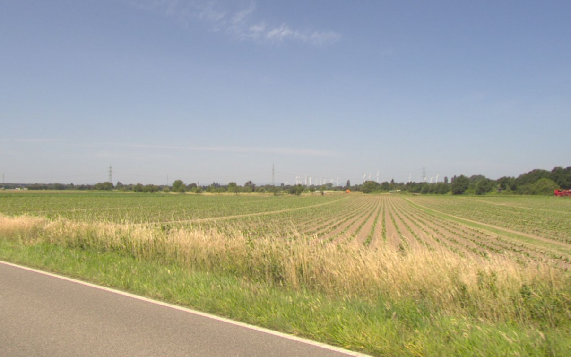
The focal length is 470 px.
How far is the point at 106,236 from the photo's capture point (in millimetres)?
10474

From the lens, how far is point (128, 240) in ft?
34.2

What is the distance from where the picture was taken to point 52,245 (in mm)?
11545

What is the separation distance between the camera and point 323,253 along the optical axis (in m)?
14.8

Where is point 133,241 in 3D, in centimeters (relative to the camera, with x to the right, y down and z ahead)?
(-343, 138, 1032)

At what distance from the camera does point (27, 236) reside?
13.3m

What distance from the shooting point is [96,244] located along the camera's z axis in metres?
10.8

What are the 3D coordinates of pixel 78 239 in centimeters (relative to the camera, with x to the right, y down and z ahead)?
(-498, 141, 1094)

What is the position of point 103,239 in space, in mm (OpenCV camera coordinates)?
(-4176, 1344, 10461)

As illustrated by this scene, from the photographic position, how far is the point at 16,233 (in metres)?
12.8

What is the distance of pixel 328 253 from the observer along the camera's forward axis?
578 inches

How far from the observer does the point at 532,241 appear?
24.7m
